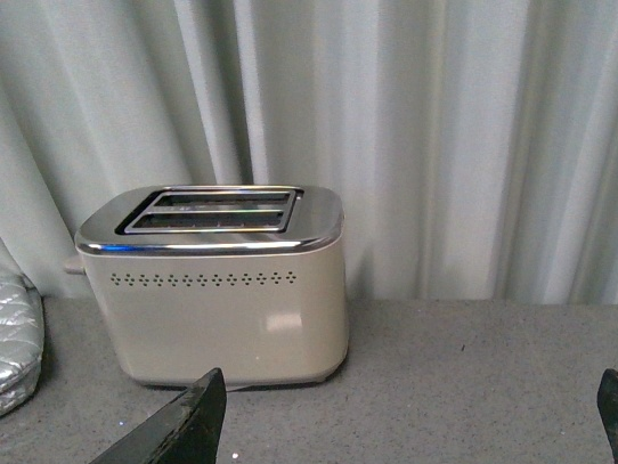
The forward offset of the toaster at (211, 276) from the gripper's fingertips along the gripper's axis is 27.7 cm.
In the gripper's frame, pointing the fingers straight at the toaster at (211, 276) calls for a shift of 14.7 cm to the left and 13.2 cm down.
